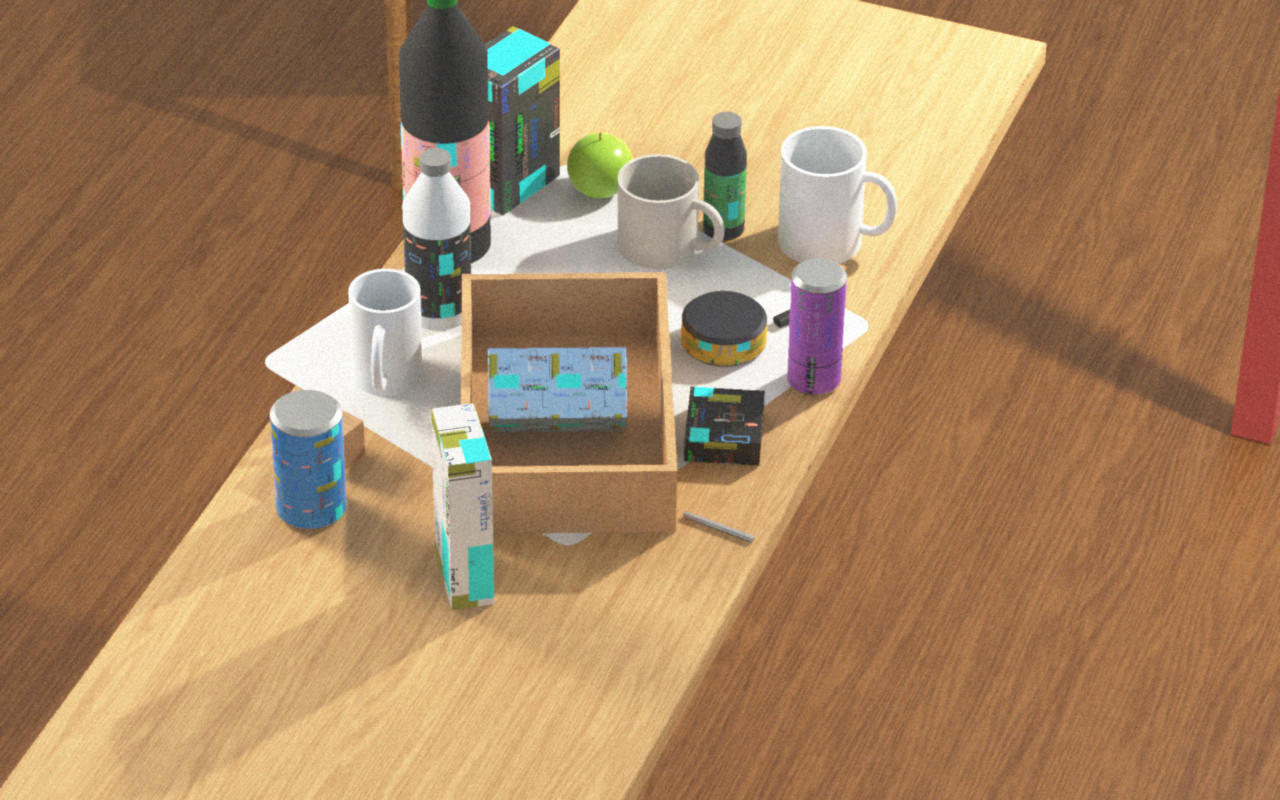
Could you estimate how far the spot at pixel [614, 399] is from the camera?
369 cm.
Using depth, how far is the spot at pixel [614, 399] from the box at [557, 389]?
5 cm.
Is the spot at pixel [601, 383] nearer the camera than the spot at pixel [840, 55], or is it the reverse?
The spot at pixel [601, 383].
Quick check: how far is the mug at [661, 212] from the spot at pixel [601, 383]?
29 cm.
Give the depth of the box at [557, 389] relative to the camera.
369 cm.
